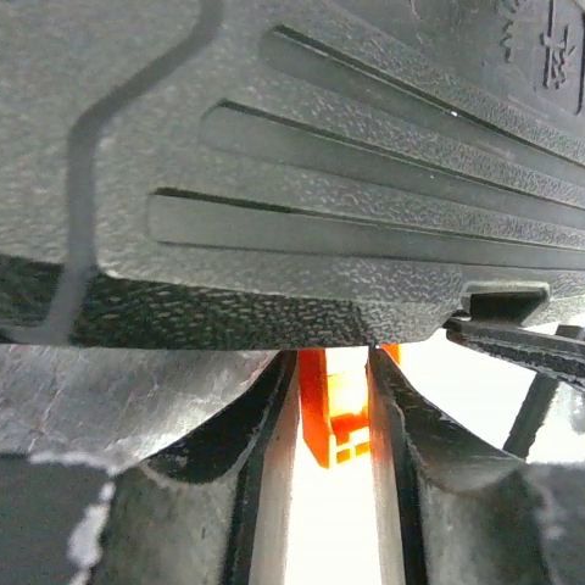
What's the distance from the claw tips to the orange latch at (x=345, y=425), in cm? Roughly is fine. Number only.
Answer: 2
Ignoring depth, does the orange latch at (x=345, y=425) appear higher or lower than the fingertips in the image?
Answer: lower
